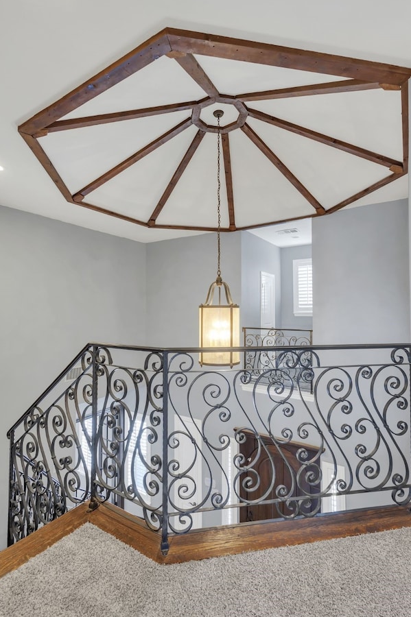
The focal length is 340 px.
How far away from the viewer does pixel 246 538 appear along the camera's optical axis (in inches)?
69.4

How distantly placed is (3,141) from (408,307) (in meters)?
4.58

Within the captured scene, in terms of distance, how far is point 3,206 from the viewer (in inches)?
183

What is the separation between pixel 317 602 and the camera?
1.36 m

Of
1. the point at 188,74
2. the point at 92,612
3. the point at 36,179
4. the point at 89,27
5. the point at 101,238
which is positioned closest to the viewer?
the point at 92,612

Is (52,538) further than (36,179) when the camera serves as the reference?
No

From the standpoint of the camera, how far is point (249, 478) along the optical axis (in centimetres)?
183

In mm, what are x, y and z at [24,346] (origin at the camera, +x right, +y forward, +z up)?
(-2607, 4893, -545)

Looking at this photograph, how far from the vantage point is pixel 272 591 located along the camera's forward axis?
4.64 ft

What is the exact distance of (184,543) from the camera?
1.73 m

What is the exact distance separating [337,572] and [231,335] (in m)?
1.72

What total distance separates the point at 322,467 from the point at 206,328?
3.42 meters

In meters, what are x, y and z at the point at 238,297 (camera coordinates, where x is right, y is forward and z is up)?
(0.58, 6.05, 0.21)

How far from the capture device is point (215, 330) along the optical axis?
2.95 meters

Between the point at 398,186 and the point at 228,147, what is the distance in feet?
6.70

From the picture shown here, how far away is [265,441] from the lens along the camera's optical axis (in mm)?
5290

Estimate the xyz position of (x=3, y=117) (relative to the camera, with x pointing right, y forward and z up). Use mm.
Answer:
(-1539, 2556, 1454)

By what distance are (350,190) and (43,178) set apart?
137 inches

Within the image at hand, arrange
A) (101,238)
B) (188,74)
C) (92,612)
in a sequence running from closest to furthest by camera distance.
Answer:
(92,612), (188,74), (101,238)

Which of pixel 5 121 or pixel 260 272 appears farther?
pixel 260 272

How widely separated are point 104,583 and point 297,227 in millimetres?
5806

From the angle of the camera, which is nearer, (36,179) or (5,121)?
(5,121)

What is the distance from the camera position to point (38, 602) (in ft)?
4.51
